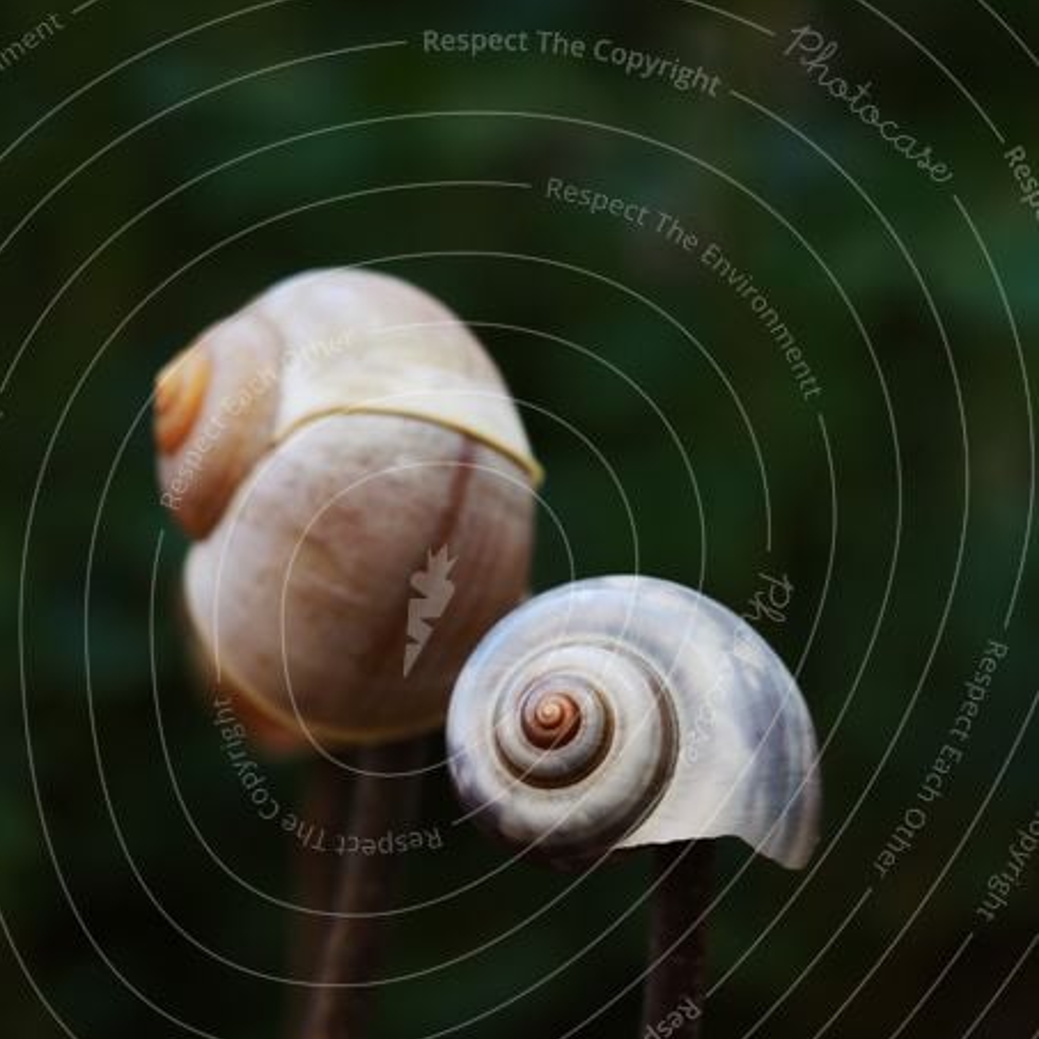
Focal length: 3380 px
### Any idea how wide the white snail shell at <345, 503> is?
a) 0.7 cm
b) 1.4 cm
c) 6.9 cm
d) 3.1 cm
d) 3.1 cm

